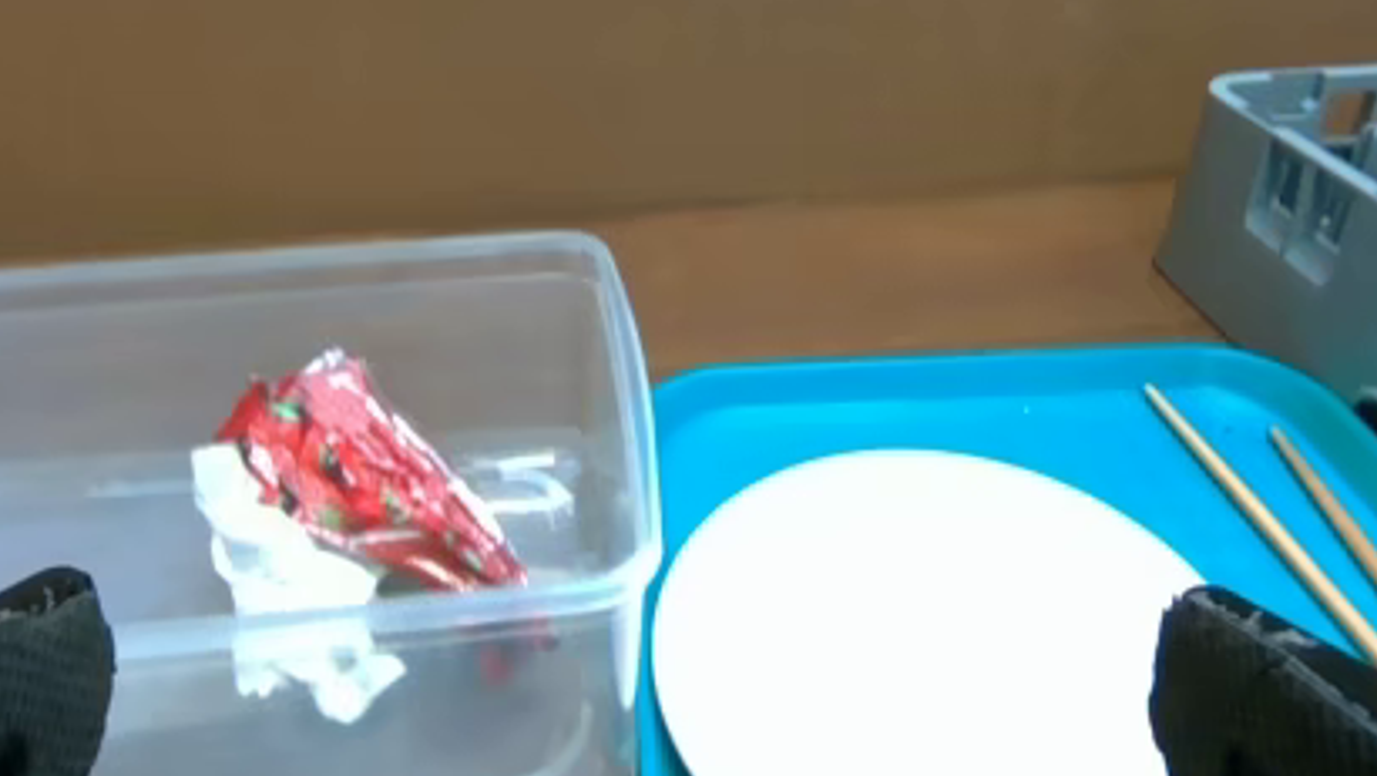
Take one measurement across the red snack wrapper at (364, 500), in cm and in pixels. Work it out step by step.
Actual size ≈ 4.4 cm
Edges: (320, 539), (427, 447)
Size in the image = √((427 − 320)² + (539 − 447)²) = 141 px
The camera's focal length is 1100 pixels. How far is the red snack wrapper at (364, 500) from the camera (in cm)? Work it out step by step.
Distance = focal length × actual size / size in the image = 1100 × 4.4 / 141 = 34.3 cm
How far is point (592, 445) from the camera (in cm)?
43.3
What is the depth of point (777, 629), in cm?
36.1
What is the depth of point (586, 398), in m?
0.431
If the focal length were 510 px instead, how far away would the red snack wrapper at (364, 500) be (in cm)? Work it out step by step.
Distance = focal length × actual size / size in the image = 510 × 4.4 / 141 = 15.9 cm
